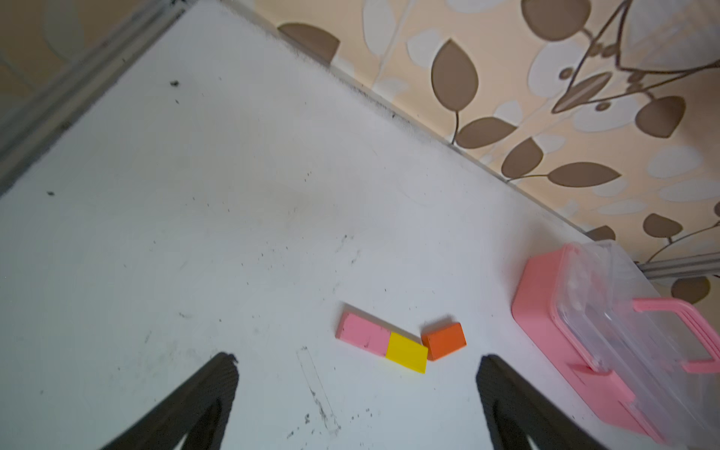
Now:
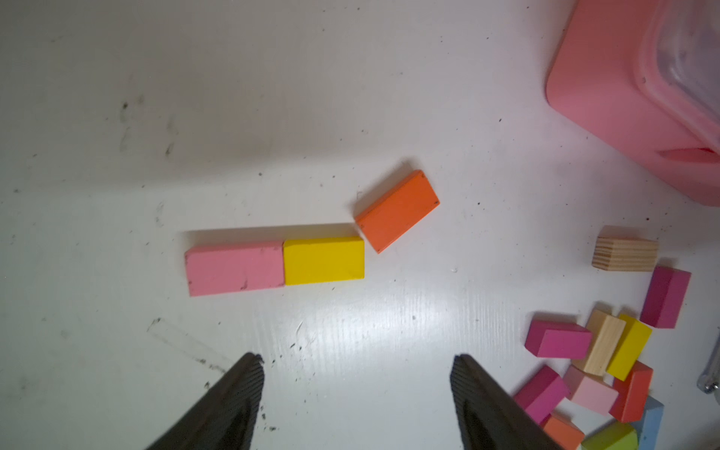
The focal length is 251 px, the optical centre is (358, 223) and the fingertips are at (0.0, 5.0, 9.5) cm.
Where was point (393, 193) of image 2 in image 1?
[445, 328]
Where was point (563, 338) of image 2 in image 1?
out of view
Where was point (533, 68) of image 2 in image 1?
[504, 298]
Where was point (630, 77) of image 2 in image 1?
[548, 314]
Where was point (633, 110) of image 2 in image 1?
[552, 335]
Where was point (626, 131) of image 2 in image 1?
[550, 347]
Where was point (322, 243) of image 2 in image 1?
[409, 339]
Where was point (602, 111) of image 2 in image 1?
[539, 329]
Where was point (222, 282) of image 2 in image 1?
[357, 337]
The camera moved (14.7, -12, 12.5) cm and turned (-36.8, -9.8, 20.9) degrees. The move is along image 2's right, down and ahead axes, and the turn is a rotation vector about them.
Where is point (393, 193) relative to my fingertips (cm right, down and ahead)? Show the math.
Match in image 1: (445, 328)
Lens distortion: small
With the camera's turn undone = (445, 328) rotated by (36.8, 9.8, -20.9) degrees = (500, 115)
Shift in x = 500 - 393 = 107 px
Pixels from centre = 500 - 358 = 142 px
Depth = (focal length * move right - pixels from centre * move ahead) / shift = (251 * 14.7 - 142 * 12.5) / 107 = (3689.7 - 1775) / 107 = 1914.7 / 107 = 17.9 cm
Right of the camera = (x - centre x) * depth / focal length = (393 - 358) * 17.9 / 251 = 2.5 cm
Down from the camera = (y - centre y) * depth / focal length = (193 - 223) * 17.9 / 251 = -2.1 cm
Offset = (right, down, depth) - fingertips = (2.5, -2.1, 17.9) - (0.0, 5.0, 9.5) = (2.5, -7.1, 8.4) cm
Would closing now pinch that exact spot? no
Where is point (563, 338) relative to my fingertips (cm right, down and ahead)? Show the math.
Match in image 1: out of view, so can't triangulate
Depth by eye: about 23.8 cm
Right of the camera: about 19.5 cm
Down from the camera: about 10.2 cm
Offset = (right, down, depth) - fingertips = (19.5, 10.2, 23.8) - (0.0, 5.0, 9.5) = (19.5, 5.2, 14.3) cm
Would closing now pinch that exact spot? no
